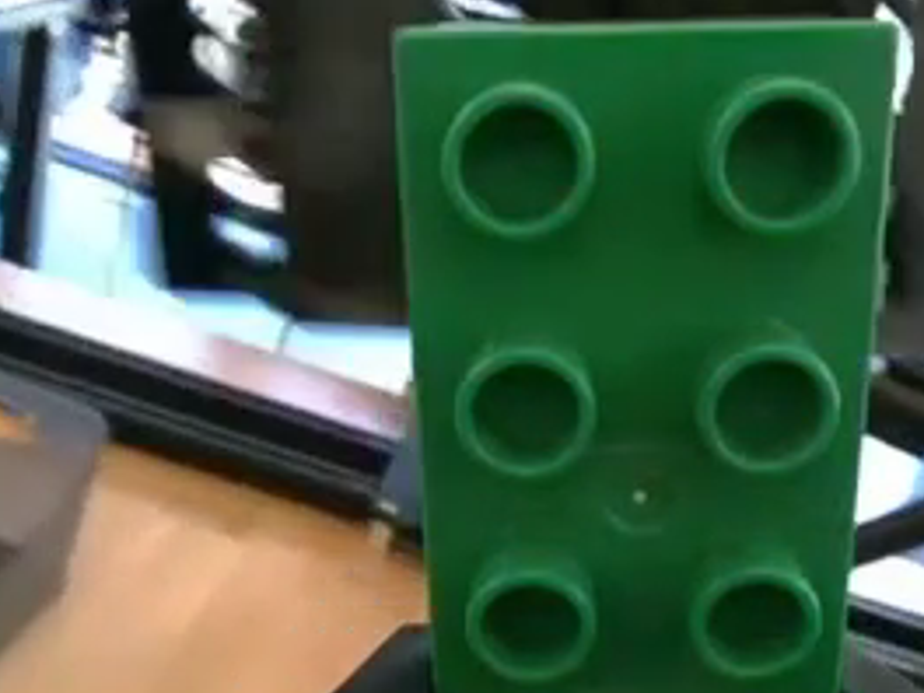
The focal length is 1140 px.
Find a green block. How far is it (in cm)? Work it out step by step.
Location: (642, 162)
Edge pixels: (422, 440), (860, 434)
Size in the image = √((860 - 422)² + (440 - 434)²) = 438 px
Physical size ≈ 3.1 cm
Distance from the camera = focal length × physical size / size in the image = 1140 × 3.1 / 438 = 8.1 cm
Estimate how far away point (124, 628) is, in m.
0.514
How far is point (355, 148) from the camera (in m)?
0.186
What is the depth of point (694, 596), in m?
0.083
